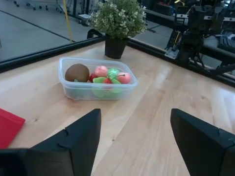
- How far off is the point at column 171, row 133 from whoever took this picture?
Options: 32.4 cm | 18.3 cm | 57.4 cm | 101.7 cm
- 32.4 cm
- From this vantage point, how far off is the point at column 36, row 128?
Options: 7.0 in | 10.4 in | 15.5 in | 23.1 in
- 10.4 in
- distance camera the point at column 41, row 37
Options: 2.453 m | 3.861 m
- 2.453 m
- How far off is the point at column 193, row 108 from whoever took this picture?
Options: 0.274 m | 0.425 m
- 0.425 m
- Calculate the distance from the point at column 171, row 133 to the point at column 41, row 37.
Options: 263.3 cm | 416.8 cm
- 263.3 cm
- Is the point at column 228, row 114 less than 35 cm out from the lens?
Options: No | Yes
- No
